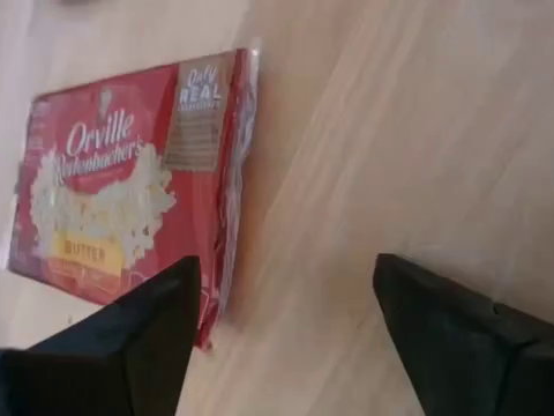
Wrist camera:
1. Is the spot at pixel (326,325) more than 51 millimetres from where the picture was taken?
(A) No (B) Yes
B
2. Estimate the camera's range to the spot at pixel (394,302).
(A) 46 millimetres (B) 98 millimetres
B
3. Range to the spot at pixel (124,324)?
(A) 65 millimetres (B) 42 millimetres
A
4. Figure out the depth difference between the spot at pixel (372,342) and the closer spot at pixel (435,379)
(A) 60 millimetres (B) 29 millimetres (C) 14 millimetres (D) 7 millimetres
B
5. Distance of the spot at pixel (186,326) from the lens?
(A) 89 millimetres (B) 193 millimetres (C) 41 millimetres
A
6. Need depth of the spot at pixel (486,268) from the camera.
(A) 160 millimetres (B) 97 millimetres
B
